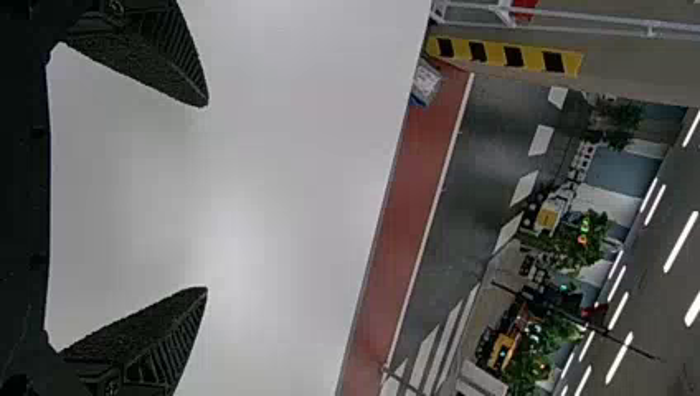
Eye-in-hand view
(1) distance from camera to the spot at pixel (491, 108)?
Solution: 137.0in.
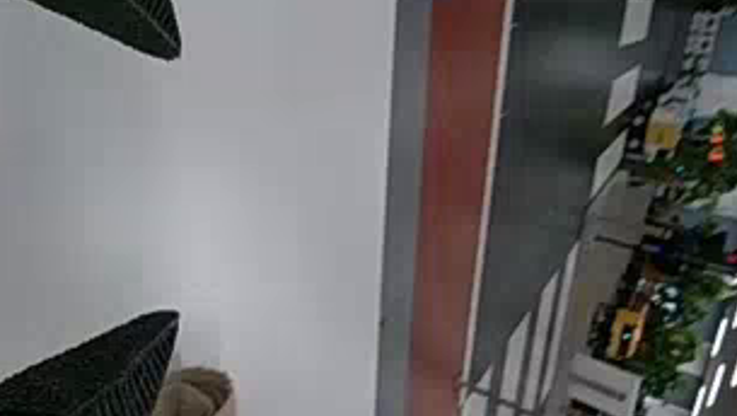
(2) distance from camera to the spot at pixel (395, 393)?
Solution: 108.2in.
